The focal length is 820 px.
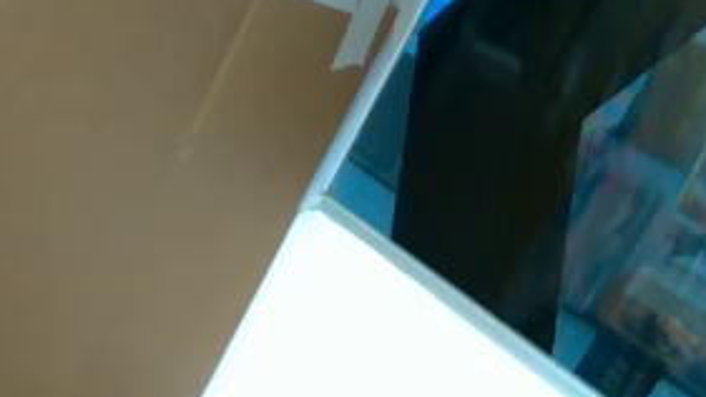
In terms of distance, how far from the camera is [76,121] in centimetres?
60.2

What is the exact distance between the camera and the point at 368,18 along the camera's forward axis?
81.7 cm

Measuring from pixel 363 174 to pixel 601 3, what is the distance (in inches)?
12.42

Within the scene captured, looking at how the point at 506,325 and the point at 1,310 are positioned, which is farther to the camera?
the point at 506,325

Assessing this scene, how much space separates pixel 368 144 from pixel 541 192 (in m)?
0.207

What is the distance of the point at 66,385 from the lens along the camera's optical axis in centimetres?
77.0

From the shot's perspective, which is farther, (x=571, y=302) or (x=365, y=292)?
(x=365, y=292)

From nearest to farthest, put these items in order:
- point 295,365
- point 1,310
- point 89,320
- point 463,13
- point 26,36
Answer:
point 26,36 → point 1,310 → point 89,320 → point 463,13 → point 295,365

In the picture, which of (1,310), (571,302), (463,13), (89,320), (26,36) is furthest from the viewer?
(463,13)

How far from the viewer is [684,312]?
0.753 m

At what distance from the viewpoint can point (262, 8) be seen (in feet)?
2.260

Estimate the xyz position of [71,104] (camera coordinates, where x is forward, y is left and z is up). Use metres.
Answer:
(0.589, 0.207, 0.069)

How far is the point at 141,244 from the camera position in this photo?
0.743m

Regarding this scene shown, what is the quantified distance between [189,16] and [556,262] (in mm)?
426

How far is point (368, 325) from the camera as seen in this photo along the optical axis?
0.910 m

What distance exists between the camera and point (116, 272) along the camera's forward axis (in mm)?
737

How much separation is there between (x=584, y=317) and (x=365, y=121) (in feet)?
1.020

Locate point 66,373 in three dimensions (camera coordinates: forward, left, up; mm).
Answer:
(758, 263, -159)

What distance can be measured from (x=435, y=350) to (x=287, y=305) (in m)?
0.185

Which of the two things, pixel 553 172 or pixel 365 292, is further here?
pixel 365 292

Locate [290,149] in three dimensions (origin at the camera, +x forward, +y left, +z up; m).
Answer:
(0.836, 0.065, 0.051)

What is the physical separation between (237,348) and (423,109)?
0.351 meters

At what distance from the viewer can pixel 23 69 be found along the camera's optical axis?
1.775 feet
